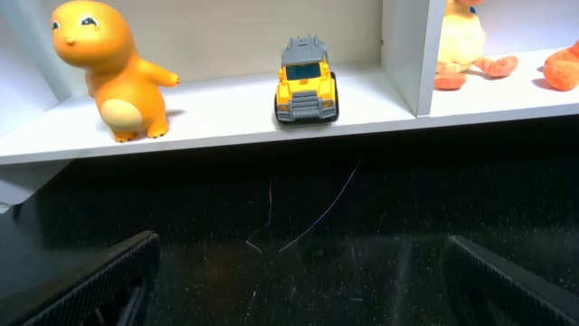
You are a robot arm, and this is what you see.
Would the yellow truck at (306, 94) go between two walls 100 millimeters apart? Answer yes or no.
yes
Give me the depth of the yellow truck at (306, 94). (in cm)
26.4 centimeters
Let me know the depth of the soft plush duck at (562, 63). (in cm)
26.4 centimeters
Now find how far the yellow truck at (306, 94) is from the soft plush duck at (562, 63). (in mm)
234 millimeters
